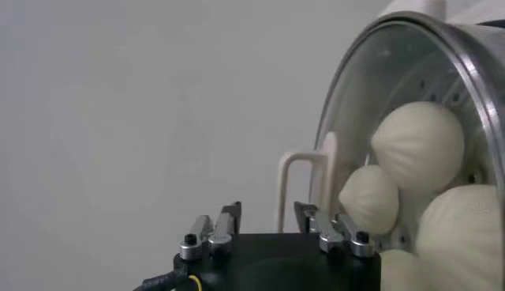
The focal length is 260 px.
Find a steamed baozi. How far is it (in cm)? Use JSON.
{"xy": [458, 246], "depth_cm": 14.6}
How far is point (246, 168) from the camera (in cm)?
51.8
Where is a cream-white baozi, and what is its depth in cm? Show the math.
Position in the image: (418, 138)
Endpoints: (392, 112), (452, 178)
Span in the image = √((452 - 392)² + (178 - 112)²) = 89 px
Actual span ≈ 6.8 cm
Distance = focal length · actual span / span in the image = 260 · 6.8 / 89 = 19.9 cm
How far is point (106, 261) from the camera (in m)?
0.512
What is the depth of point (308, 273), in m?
0.132
